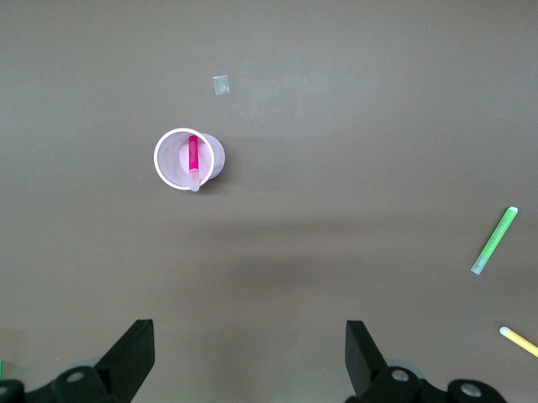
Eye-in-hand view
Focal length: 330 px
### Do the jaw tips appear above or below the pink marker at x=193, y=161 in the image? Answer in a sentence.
The jaw tips appear below the pink marker at x=193, y=161 in the image.

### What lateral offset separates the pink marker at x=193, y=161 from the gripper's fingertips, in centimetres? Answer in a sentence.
The arm's lateral step to align the jaws with the pink marker at x=193, y=161 is 11.1 cm to the left.

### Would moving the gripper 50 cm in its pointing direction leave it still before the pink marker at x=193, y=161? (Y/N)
N

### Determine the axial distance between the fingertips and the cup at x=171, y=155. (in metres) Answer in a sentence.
The approach-axis offset between the TCP and the cup at x=171, y=155 is 0.381 m.

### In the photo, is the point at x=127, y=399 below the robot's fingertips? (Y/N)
Y.

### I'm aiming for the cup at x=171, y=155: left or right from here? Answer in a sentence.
The side of the gripper that the cup at x=171, y=155 is on is the left.

